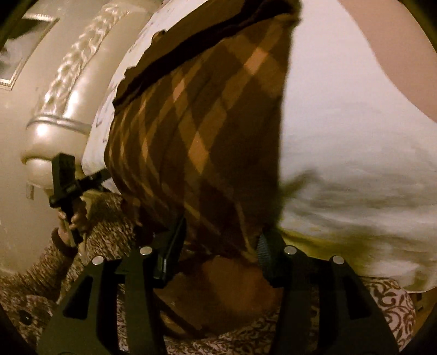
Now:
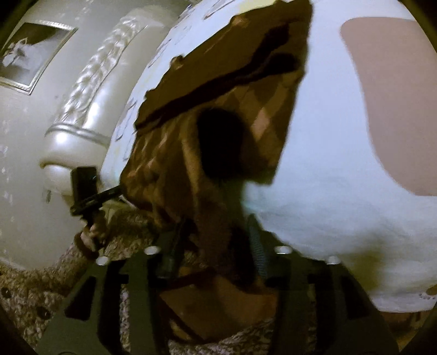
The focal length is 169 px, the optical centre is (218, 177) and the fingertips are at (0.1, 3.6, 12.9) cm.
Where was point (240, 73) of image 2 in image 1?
[229, 23]
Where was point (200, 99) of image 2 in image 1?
[185, 58]
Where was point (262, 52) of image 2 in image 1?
[252, 3]
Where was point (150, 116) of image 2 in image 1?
[129, 87]
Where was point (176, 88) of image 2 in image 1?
[157, 51]
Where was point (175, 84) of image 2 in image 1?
[157, 50]
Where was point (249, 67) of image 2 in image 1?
[239, 17]
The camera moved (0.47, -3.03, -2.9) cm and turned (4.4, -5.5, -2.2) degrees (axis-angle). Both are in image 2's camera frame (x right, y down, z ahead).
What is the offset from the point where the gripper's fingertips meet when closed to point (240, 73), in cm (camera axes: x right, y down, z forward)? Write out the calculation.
Match in image 1: (229, 23)
Lens distortion: too large to triangulate
Depth by eye ≈ 14.0 cm
Right of the camera ≈ 2.1 cm
Down from the camera ≈ -10.0 cm
Offset = (right, down, depth) - fingertips = (2.1, -10.0, 14.0) - (0.1, 3.6, 12.9) = (2.0, -13.6, 1.1) cm
Would the fingertips close on that exact spot? no
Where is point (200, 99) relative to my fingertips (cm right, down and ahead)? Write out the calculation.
Match in image 1: (185, 58)
Lens distortion: too large to triangulate
Depth by eye ≈ 19.2 cm
Right of the camera ≈ -2.2 cm
Down from the camera ≈ -9.5 cm
Offset = (right, down, depth) - fingertips = (-2.2, -9.5, 19.2) - (0.1, 3.6, 12.9) = (-2.3, -13.1, 6.3) cm
Would the fingertips close on that exact spot? no
